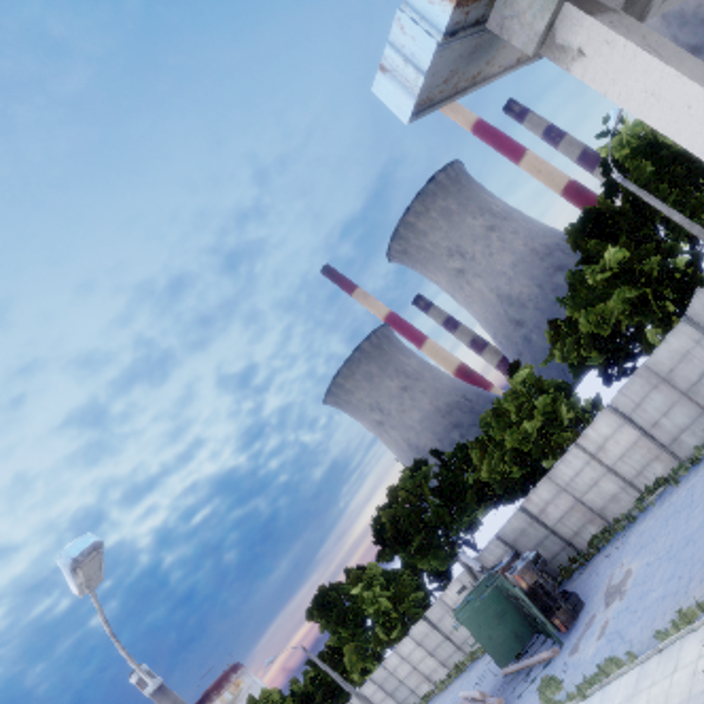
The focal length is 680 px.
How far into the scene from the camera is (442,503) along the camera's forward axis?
137 ft

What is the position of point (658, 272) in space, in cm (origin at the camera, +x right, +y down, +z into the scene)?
(1249, -321, 2557)

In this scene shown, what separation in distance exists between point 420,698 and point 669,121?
164 feet

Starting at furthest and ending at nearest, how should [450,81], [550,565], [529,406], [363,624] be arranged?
[363,624]
[550,565]
[529,406]
[450,81]

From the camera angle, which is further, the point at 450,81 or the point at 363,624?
the point at 363,624

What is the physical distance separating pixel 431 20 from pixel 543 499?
31.1 metres

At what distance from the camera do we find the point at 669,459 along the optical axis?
85.0 feet

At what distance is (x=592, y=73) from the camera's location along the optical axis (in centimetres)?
321

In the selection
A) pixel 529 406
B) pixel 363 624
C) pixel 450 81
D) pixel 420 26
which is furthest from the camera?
pixel 363 624

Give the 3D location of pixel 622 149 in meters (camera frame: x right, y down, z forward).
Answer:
(14.15, -10.57, 32.59)

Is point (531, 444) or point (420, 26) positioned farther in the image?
point (531, 444)

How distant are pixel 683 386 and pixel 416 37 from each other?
24.2 metres

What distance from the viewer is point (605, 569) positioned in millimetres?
26930

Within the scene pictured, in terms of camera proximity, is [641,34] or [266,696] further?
[266,696]

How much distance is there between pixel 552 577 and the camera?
34084 mm

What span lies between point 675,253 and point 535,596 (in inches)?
603

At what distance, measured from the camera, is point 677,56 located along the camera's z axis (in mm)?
3102

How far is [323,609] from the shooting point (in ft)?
186

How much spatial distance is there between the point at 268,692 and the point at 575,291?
2404 inches

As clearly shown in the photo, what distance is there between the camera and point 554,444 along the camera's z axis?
30883 mm

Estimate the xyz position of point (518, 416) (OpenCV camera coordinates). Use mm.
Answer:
(7951, 2955, 31209)

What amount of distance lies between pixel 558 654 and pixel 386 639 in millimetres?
25427

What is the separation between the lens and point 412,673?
158 ft
